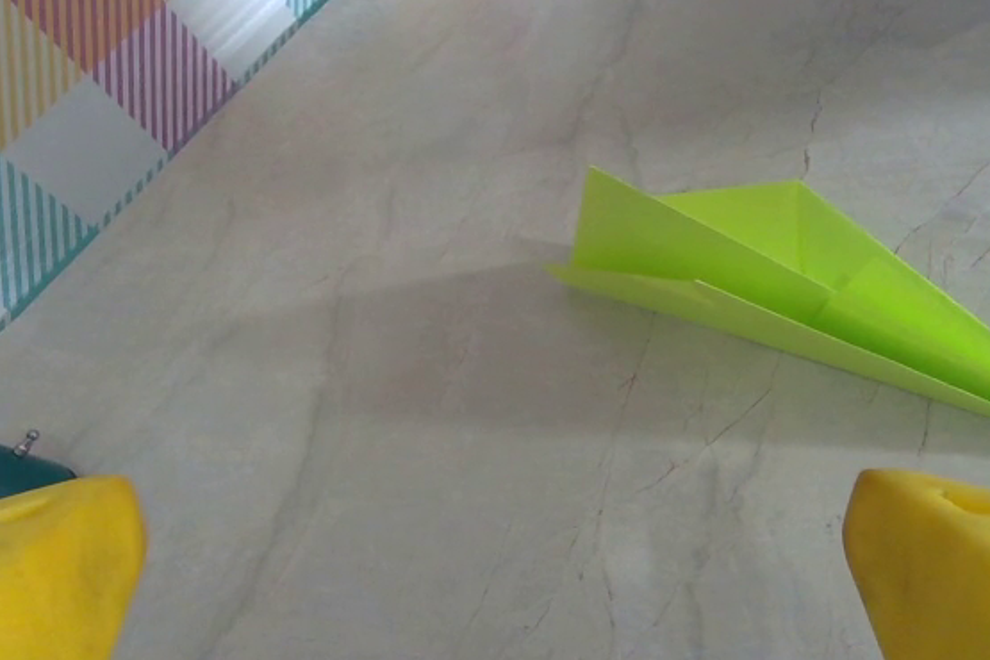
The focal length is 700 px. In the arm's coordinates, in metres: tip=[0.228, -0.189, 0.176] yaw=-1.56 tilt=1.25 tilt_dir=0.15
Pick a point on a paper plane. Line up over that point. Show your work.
Paper plane: at (817, 291)
Where the gripper would land: below the image
Gap right in the image ≈ 0.067 m
Gap up in the image ≈ 0.117 m
Image right, in the arm's axes = (cos(yaw), sin(yaw)) = (cos(-1.56), sin(-1.56)) = (0.011, -1.000)
Image up, in the arm's axes = (-sin(yaw), cos(yaw)) = (1.000, 0.011)
Move = gap right × image right + gap up × image up = 0.067 × (0.011, -1.000) + 0.117 × (1.000, 0.011) = (0.118, -0.066) m
New position = tip + move = (0.228, -0.189) + (0.118, -0.066) = (0.346, -0.255) m
Length of the move = √(0.118² + (-0.066)²) = 0.135 m
Lined up to begin with (within 0.02 m)? 0.135 ≥ 0.02, so no
